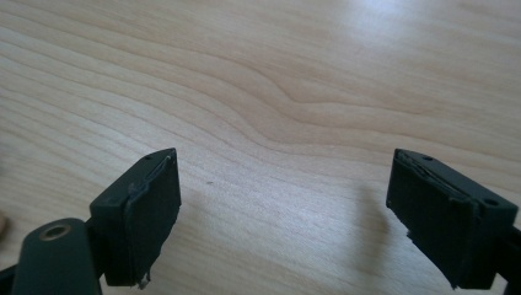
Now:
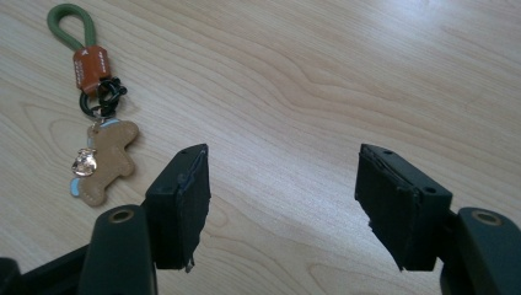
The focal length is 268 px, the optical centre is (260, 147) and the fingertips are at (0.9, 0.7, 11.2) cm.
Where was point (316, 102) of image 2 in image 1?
[306, 131]
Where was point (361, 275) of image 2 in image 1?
out of view
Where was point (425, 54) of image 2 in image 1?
[450, 42]
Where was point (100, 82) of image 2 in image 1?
out of view
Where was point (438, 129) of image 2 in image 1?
[502, 150]
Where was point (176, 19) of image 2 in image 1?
[88, 34]
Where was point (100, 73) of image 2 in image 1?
out of view
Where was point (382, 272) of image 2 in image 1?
out of view
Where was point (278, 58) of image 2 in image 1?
[240, 72]
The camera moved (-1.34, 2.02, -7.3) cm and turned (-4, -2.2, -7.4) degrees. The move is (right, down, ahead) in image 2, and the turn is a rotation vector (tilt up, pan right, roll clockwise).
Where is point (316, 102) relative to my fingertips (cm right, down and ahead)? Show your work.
Match in image 1: (306, 131)
Lens distortion: small
Without the rotation = (306, 131) rotated by (4, 2.2, 7.4) degrees = (320, 119)
Disparity in y = 119 − 102 = 17 px
Pixels from centre = 119 − 147 = -28 px
Depth = (focal length × move down − pixels from centre × move ahead) ÷ disparity = (268 × 2.02 − (-28) × (-7.3)) ÷ 17 = (541.36 − 204.4) ÷ 17 = 336.96 ÷ 17 = 19.8 cm
Right of the camera = (x − centre x) × depth ÷ focal length = (316 − 260) × 19.8 ÷ 268 = 4.1 cm
Down from the camera = (y − centre y) × depth ÷ focal length = (102 − 147) × 19.8 ÷ 268 = -3.3 cm
Offset = (right, down, depth) − fingertips = (4.1, -3.3, 19.8) − (0.9, 0.7, 11.2) = (3.2, -4.0, 8.6) cm
Would the fingertips close on that exact spot? no
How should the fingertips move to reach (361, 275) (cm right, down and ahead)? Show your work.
Match in image 1: out of view, so can't triangulate
Depth ≈ 15.1 cm
Right of the camera = (x − centre x) × depth ÷ focal length = (361 − 260) × 15.1 ÷ 268 = 5.7 cm
Down from the camera = (y − centre y) × depth ÷ focal length = (275 − 147) × 15.1 ÷ 268 = 7.2 cm
Offset = (right, down, depth) − fingertips = (5.7, 7.2, 15.1) − (0.9, 0.7, 11.2) = (4.8, 6.5, 3.9) cm
Would the fingertips close on that exact spot? no
